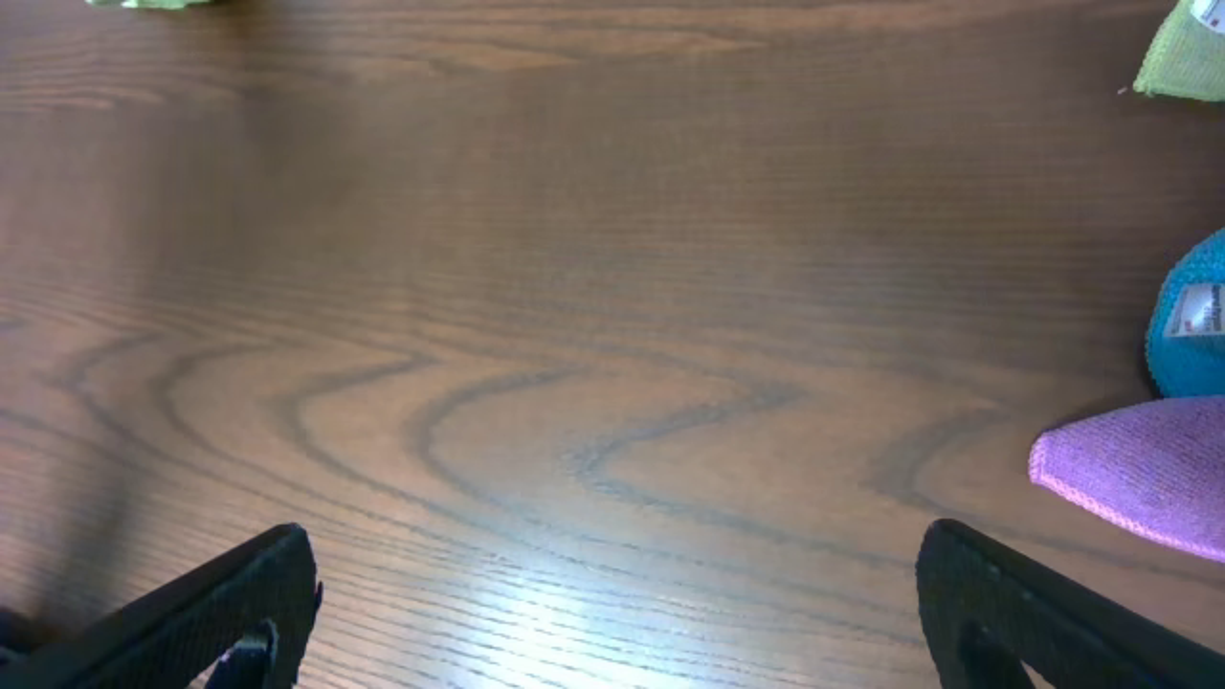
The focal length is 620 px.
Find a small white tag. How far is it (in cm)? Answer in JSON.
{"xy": [1197, 309], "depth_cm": 22.8}
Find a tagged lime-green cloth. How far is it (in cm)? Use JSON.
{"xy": [1183, 60], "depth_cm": 24.2}
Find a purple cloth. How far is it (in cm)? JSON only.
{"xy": [1134, 460], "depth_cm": 21.9}
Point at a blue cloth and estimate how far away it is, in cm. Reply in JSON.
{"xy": [1183, 356], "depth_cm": 22.9}
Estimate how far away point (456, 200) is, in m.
0.359
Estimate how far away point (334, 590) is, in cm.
33.1
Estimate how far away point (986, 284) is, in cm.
26.1
